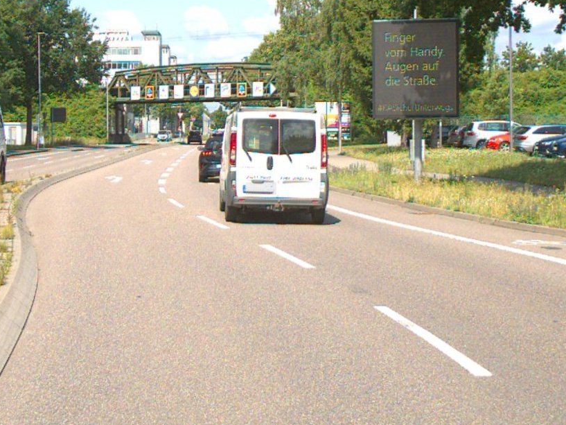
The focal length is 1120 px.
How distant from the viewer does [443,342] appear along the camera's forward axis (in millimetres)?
8690

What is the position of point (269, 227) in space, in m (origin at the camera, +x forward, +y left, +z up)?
(19.65, 0.25, -0.24)

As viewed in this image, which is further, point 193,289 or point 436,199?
point 436,199

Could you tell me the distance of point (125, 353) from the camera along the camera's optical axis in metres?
7.98

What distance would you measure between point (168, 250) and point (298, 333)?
21.8 ft

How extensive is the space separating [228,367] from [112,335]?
4.52 ft

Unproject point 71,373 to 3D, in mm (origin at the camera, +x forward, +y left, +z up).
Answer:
(7242, 1372, -989)

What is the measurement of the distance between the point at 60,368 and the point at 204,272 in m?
5.47

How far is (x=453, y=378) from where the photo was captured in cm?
734

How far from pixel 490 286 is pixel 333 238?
5741 millimetres

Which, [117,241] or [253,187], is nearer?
[117,241]

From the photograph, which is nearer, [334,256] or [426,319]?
[426,319]

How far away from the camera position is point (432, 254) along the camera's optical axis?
50.4 ft

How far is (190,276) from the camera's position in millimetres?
12422

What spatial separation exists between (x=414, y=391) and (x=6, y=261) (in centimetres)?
632

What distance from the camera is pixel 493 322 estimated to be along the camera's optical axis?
960 cm

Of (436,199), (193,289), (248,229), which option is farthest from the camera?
(436,199)

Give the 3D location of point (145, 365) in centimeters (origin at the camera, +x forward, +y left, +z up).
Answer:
(756, 93, -98)

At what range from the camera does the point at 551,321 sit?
9.81 metres

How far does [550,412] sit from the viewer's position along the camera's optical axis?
6.39m

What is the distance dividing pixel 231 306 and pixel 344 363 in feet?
8.81

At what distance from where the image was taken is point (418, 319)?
977 centimetres

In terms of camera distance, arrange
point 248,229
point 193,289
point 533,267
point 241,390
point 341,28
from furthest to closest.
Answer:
point 341,28, point 248,229, point 533,267, point 193,289, point 241,390
